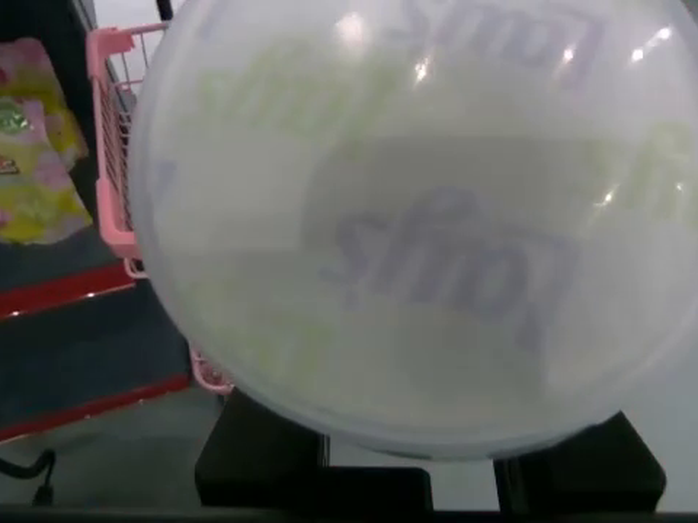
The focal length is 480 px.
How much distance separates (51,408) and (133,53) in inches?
27.85

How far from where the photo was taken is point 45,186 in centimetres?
59.1

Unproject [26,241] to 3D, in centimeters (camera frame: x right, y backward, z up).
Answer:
(-43.1, -64.8, 2.6)

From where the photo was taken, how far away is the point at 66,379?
963 millimetres

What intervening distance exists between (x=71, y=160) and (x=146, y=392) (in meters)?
0.514

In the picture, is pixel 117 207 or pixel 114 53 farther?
pixel 114 53

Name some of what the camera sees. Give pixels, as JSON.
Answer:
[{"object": "chip can", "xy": [429, 218]}]

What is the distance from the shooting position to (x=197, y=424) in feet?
3.418

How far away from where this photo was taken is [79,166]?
27.56 inches

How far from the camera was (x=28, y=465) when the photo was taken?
3.182ft

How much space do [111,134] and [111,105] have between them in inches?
2.10

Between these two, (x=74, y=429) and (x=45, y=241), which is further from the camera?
(x=74, y=429)

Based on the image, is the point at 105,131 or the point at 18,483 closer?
the point at 105,131

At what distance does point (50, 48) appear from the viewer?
59.3 cm

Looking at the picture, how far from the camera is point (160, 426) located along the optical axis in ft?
3.380

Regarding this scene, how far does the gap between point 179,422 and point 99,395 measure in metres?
0.172

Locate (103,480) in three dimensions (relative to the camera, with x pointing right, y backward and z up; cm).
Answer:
(-49.8, -98.1, -44.6)

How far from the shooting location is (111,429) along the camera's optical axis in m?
1.014
